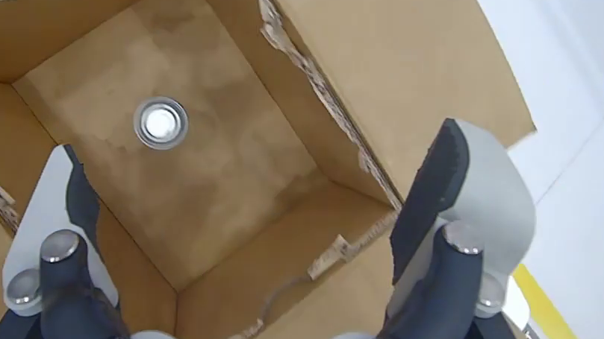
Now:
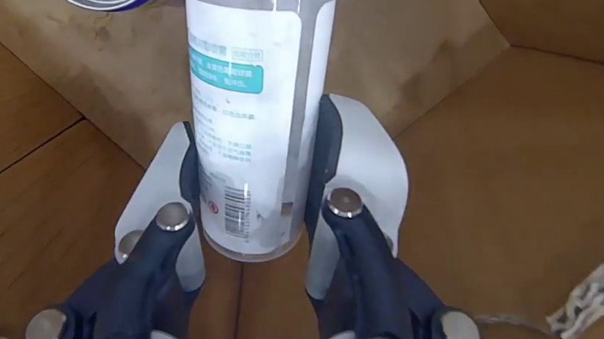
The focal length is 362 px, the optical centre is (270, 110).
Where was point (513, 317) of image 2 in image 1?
[302, 273]
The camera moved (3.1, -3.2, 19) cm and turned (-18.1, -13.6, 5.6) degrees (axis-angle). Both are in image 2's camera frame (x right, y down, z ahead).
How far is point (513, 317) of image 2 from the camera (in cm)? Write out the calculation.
Same point in image 1: (302, 273)
Lens distortion: too large to triangulate
Depth ≈ 10.3 cm
